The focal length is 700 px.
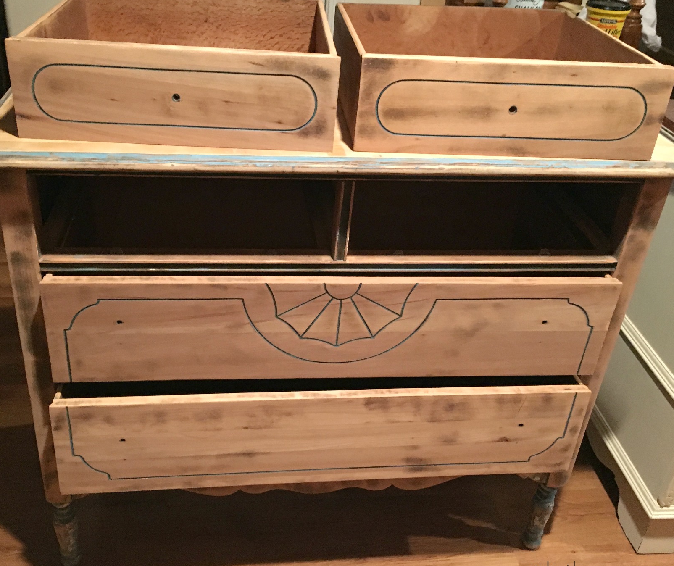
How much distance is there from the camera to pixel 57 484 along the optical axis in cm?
114

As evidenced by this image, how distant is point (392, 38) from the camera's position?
3.90ft

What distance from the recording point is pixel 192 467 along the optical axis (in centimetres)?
111

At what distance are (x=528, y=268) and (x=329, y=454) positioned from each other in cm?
43

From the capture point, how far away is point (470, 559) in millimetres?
1357

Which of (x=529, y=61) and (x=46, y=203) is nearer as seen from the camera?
(x=529, y=61)

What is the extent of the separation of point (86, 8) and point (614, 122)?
836mm

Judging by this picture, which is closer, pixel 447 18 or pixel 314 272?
pixel 314 272

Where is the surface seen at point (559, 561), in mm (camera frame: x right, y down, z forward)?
(429, 535, 1359)

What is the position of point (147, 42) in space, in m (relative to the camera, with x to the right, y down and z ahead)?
(-0.32, -0.41, 1.17)

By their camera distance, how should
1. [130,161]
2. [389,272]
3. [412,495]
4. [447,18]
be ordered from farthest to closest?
[412,495] > [447,18] > [389,272] > [130,161]

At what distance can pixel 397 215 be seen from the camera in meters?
1.33

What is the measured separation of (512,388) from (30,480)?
984mm

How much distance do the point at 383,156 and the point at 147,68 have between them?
31cm

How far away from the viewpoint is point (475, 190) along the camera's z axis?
53.3 inches

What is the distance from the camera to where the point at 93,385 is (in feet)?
3.75

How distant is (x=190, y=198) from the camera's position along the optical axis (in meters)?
1.29

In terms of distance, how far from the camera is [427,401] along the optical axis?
109cm

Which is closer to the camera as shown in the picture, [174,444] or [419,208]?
[174,444]

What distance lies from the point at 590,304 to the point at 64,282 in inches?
29.5

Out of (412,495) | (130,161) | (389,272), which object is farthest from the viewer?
(412,495)

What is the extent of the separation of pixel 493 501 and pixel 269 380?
2.00 feet

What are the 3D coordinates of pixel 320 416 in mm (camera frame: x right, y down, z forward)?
(-25, 204, 1075)
